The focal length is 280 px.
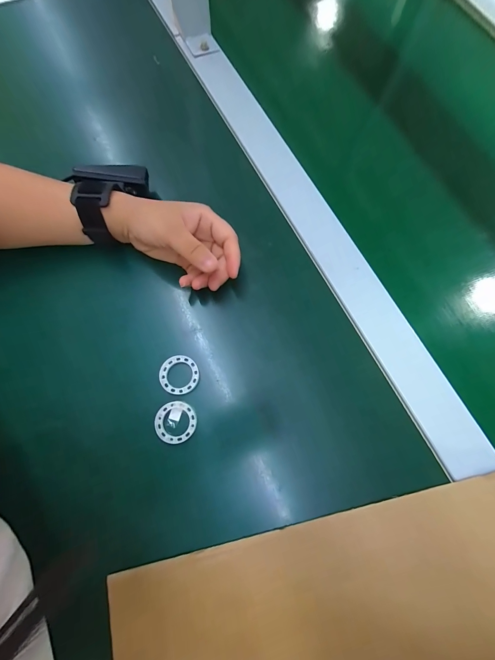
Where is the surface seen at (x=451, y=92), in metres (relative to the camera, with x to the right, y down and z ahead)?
(0.469, -0.546, 0.653)

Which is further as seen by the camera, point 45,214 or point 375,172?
point 375,172

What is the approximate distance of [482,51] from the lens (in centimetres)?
57.4

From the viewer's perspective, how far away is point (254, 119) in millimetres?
536

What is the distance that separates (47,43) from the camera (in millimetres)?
521

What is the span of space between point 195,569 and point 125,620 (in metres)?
0.056

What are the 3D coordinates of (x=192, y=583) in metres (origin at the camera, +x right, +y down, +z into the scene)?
(-0.044, 0.200, 0.224)

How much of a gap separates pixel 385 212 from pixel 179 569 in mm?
1057

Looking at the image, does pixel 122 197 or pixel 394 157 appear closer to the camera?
pixel 122 197

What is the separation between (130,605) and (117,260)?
307 mm

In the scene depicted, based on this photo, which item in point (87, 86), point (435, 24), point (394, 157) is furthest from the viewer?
point (394, 157)

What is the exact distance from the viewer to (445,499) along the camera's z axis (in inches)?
9.74

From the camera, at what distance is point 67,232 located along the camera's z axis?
280 millimetres

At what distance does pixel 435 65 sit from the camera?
0.623 m

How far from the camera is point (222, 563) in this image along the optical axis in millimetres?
231

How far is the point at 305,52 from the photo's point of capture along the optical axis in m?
1.261

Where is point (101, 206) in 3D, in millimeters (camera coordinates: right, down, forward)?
(-133, -113, 259)

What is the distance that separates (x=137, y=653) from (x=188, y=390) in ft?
0.602

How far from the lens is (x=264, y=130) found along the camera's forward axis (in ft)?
1.811

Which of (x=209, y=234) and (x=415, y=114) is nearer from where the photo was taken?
(x=209, y=234)

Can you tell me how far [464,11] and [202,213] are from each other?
0.692 meters

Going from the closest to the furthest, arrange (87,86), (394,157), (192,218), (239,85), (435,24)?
(192,218), (239,85), (435,24), (87,86), (394,157)

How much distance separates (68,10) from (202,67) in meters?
0.290
